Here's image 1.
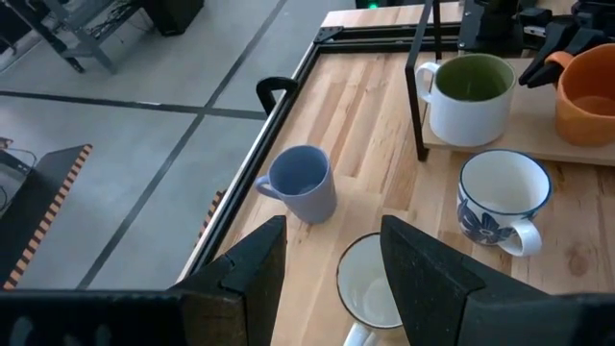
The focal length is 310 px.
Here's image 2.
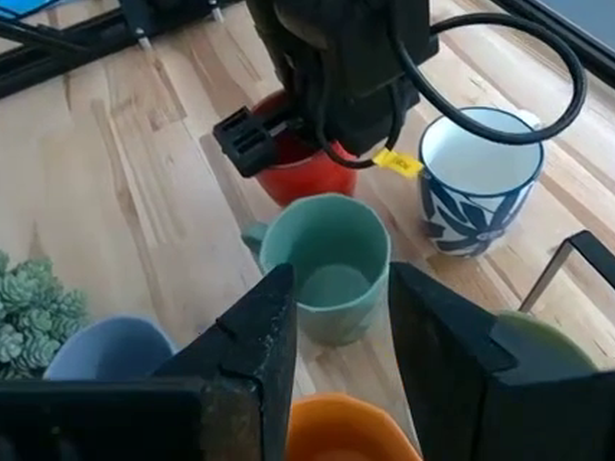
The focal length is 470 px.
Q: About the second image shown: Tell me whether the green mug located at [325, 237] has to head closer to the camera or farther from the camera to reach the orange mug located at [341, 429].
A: closer
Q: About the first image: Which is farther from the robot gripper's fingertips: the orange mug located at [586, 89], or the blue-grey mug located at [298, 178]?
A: the orange mug
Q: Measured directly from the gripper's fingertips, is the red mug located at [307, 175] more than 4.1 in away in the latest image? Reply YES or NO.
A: YES
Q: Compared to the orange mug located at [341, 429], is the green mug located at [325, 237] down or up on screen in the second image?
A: up
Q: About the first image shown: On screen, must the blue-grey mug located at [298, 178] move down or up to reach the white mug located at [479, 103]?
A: up
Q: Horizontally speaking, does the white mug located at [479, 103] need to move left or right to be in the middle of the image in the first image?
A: left
